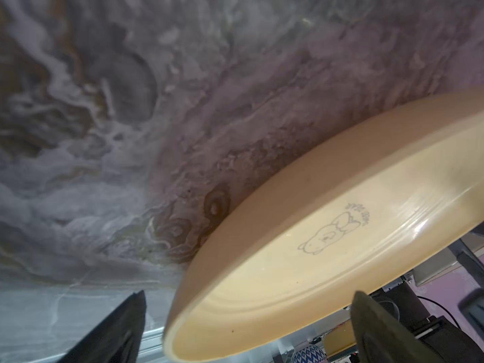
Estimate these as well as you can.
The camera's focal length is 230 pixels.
the pale yellow plate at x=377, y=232 L/R of the jaws - Right
end effector approach distance the pale yellow plate - 62 mm
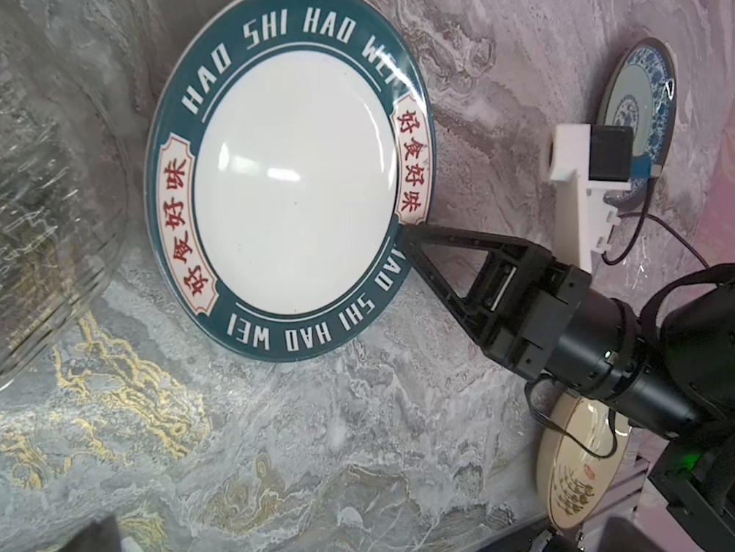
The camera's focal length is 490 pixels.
the blue-patterned plate at x=292, y=142 L/R of the jaws - Left
end effector approach distance the blue-patterned plate at x=292, y=142 - 204 mm
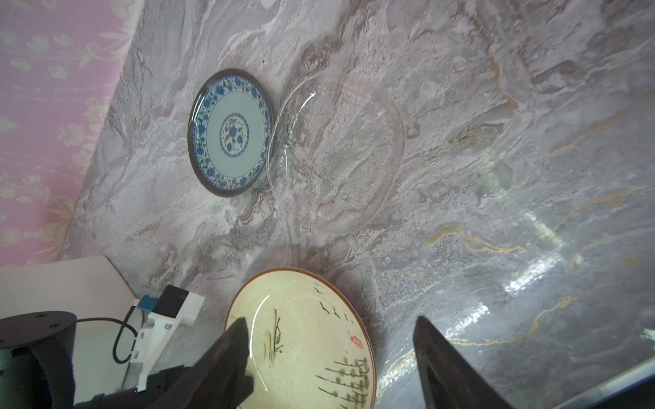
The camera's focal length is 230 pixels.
the blue-patterned plate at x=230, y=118 L/R of the jaws - Left
end effector approach distance the blue-patterned plate - 262 mm
